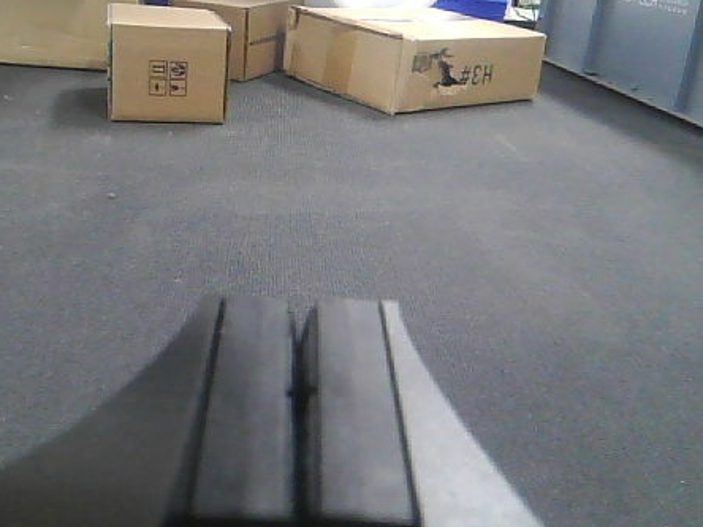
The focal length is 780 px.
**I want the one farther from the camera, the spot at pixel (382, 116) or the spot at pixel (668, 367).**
The spot at pixel (382, 116) is the more distant one.

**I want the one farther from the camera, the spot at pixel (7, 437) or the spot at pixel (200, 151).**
The spot at pixel (200, 151) is the more distant one.

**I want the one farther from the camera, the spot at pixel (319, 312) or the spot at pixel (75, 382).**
The spot at pixel (75, 382) is the more distant one.

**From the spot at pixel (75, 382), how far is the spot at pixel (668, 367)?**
My estimate is 11.8 in.

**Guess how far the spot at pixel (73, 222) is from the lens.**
I'd say 20.0 in.

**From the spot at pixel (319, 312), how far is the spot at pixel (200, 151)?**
About 23.2 in.

